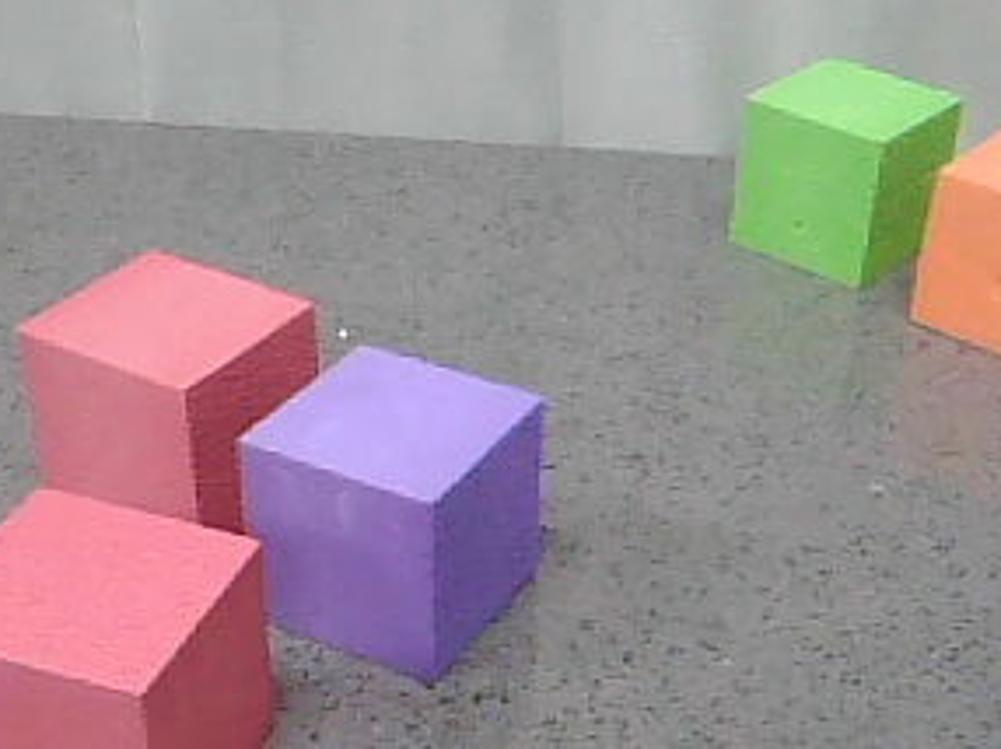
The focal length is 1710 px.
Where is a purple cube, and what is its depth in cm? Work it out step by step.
Position in the image: (393, 477)
Endpoints: (345, 650), (429, 364)
Span in pixels = √((429 − 345)² + (650 − 364)²) = 298 px
Actual span ≈ 8.2 cm
Distance = focal length × actual span ÷ span in pixels = 1710 × 8.2 ÷ 298 = 47.1 cm
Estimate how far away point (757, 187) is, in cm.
66.5
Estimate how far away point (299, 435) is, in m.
0.448
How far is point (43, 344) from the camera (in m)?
0.485
